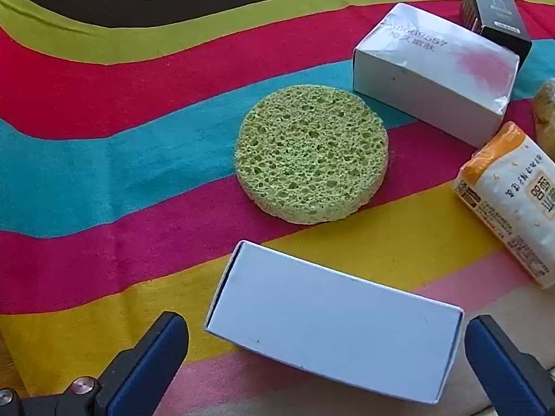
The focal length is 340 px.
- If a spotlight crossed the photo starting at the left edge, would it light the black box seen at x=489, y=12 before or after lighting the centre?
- After
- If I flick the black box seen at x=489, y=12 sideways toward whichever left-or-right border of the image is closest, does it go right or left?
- Right
